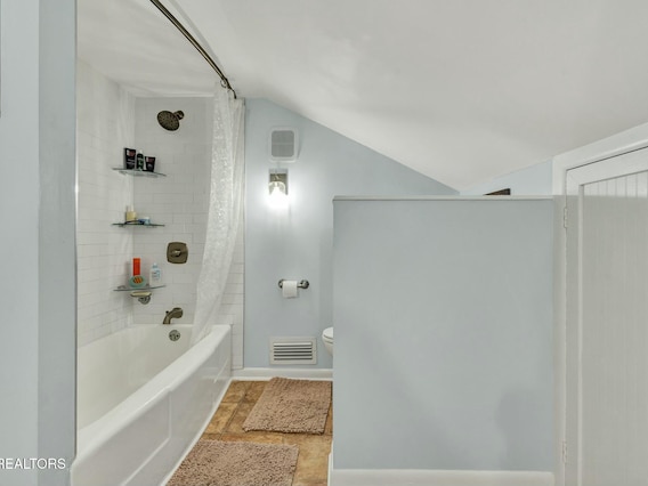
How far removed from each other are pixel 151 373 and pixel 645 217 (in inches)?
95.2

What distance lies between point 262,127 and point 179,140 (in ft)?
2.74

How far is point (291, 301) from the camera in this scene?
322 centimetres

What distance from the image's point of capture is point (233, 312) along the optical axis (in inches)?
126

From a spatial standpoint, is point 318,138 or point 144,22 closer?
point 144,22

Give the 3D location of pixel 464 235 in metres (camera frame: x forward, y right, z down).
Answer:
(1.74, 0.65, -0.03)

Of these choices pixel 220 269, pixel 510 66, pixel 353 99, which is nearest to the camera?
pixel 510 66

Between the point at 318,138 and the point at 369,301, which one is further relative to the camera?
the point at 318,138

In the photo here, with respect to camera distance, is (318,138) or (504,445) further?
(318,138)

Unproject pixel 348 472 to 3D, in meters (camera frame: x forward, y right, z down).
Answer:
(1.75, 0.11, 1.06)

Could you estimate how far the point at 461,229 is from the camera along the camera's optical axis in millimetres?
1738

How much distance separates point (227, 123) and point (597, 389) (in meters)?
2.65

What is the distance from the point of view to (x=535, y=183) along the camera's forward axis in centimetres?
190

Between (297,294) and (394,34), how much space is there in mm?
2188

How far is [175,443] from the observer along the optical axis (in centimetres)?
197

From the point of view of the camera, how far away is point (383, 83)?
183cm

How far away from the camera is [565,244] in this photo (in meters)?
1.67

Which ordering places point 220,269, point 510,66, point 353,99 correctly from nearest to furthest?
point 510,66 → point 353,99 → point 220,269

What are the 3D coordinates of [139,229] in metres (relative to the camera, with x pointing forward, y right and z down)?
(2.47, -1.19, -0.08)

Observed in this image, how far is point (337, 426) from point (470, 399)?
63cm

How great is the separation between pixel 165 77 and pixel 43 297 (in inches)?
77.6

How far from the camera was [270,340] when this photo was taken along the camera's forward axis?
10.6 feet

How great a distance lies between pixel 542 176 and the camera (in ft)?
6.04
